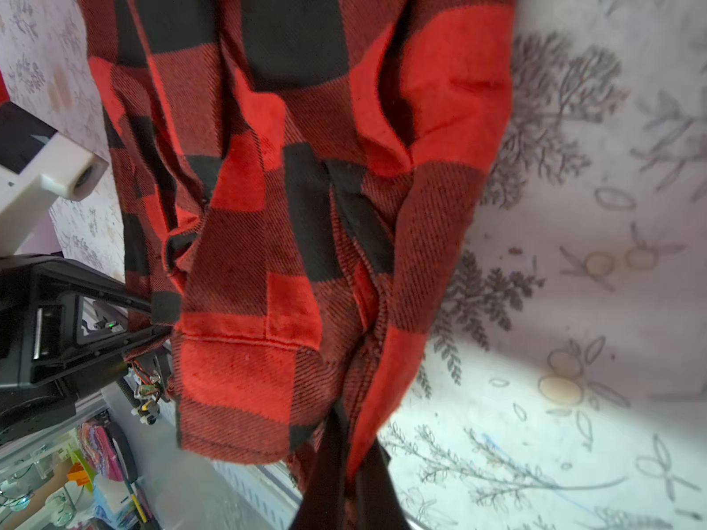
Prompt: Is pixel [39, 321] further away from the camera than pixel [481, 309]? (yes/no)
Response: yes

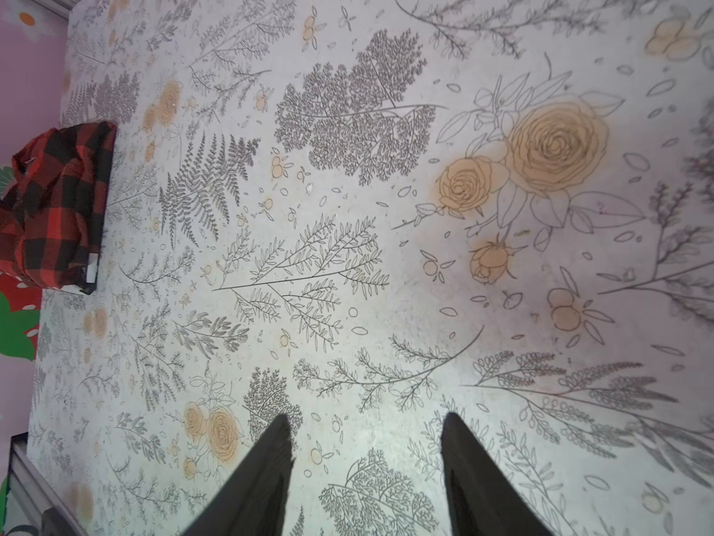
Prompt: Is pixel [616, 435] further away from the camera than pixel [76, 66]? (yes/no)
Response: no

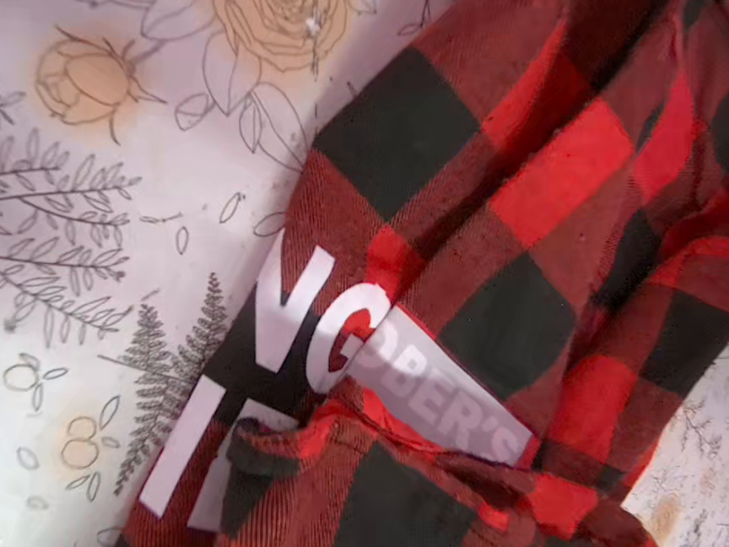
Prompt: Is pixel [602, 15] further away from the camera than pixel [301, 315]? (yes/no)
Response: yes

